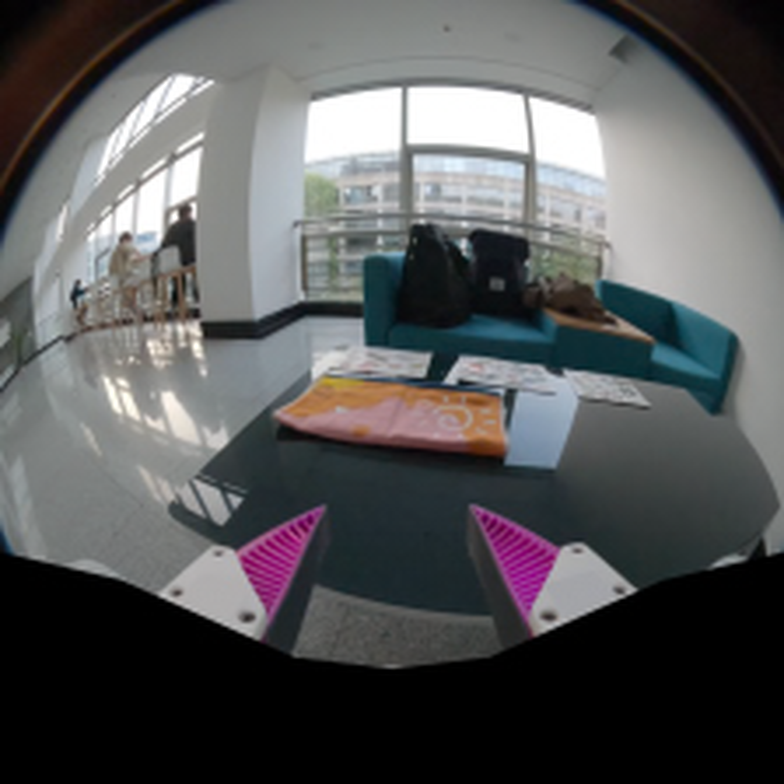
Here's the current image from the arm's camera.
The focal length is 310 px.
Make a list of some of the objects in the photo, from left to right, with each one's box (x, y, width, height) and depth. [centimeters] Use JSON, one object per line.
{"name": "orange towel", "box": [273, 378, 235, 80], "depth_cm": 48.0}
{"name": "printed paper sheet", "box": [332, 346, 98, 32], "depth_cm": 71.2}
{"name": "black backpack", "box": [399, 224, 73, 105], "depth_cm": 100.2}
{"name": "printed paper sheet", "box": [448, 357, 105, 39], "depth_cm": 66.6}
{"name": "black backpack", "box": [469, 228, 59, 90], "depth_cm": 130.5}
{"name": "brown bag", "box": [539, 273, 77, 49], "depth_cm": 99.3}
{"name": "printed paper sheet", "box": [564, 371, 87, 35], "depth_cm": 58.9}

